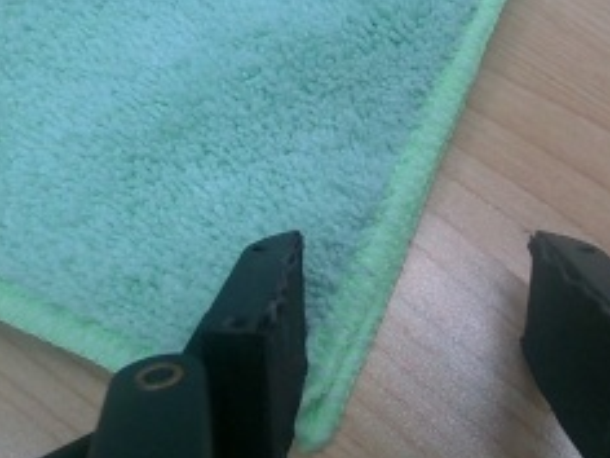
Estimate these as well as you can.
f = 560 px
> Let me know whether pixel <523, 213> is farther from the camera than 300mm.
No
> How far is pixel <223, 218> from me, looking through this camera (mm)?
~107mm
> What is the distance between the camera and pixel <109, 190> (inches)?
~4.5in
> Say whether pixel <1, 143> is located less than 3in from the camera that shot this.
No
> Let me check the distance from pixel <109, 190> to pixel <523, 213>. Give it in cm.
~8.4cm
